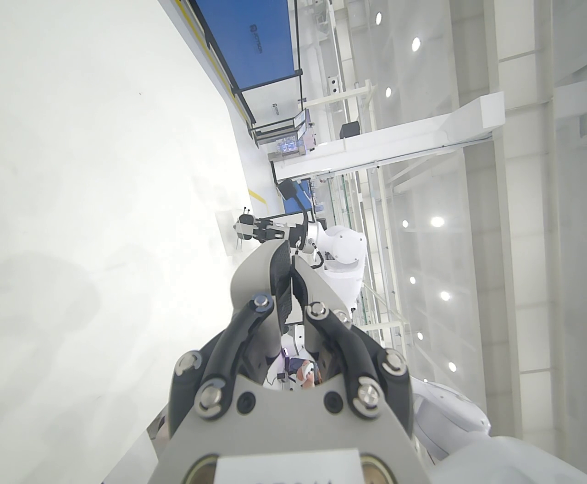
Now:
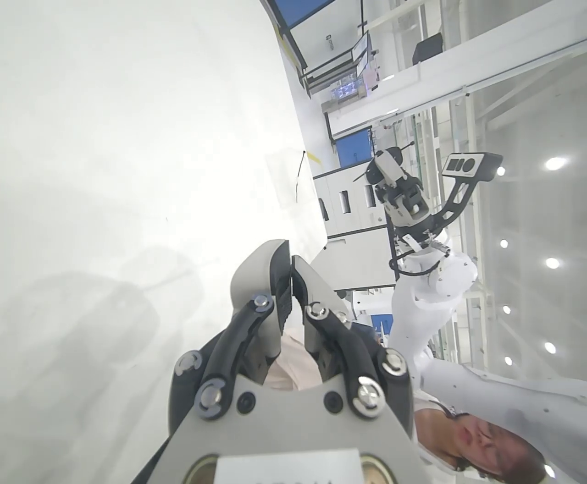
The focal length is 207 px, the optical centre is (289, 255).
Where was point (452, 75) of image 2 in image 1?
[368, 150]
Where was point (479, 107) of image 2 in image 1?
[387, 175]
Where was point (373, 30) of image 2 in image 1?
[310, 107]
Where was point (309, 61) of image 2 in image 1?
[257, 119]
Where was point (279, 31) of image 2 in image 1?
[231, 91]
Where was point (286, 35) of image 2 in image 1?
[238, 94]
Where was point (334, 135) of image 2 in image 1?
[278, 180]
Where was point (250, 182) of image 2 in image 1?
[202, 236]
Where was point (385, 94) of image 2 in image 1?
[320, 156]
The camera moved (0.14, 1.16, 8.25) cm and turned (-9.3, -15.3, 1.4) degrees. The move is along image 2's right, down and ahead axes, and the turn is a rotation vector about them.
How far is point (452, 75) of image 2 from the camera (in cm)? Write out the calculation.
Match in image 1: (368, 150)
Lens distortion: too large to triangulate
Depth ≈ 264.3 cm
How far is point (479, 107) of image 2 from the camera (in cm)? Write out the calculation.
Match in image 1: (387, 175)
Lens distortion: small
Corrected for the turn = (387, 175) rotated by (9.3, 15.3, -1.4) degrees = (478, 108)
Parallax in x = 478 − 479 = -1 px, too small to triangulate
Depth ≈ 328.0 cm
